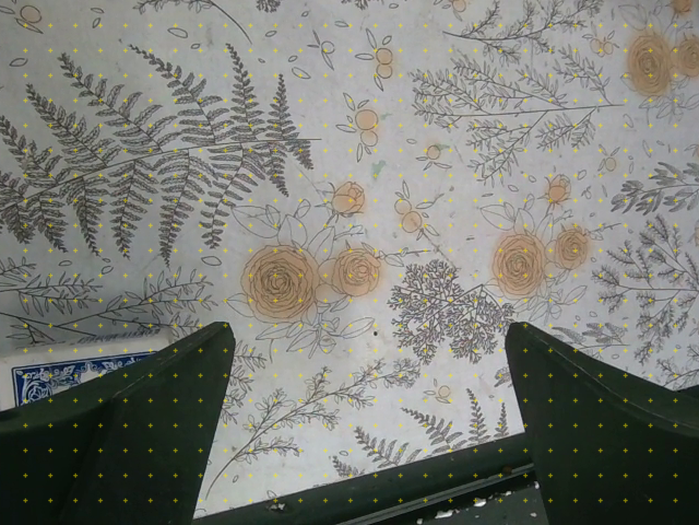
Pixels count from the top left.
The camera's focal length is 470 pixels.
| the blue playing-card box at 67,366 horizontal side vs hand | left |
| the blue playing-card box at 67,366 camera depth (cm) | 19.5 |
